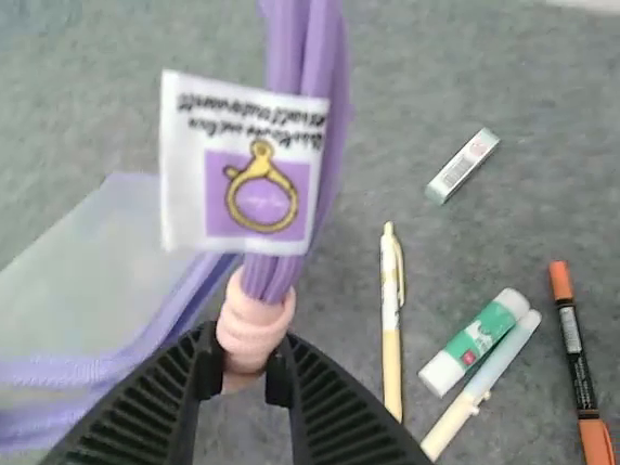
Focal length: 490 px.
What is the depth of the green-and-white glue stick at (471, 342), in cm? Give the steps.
Real span ≈ 8.5 cm
Edges: (427, 386), (521, 294)
Span in pixels = √((521 - 427)² + (386 - 294)²) = 132 px
Distance from the camera = focal length · real span / span in pixels = 490 · 8.5 / 132 = 31.6 cm
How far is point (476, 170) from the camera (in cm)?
36.3
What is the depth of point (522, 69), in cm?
38.5
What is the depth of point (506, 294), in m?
0.319
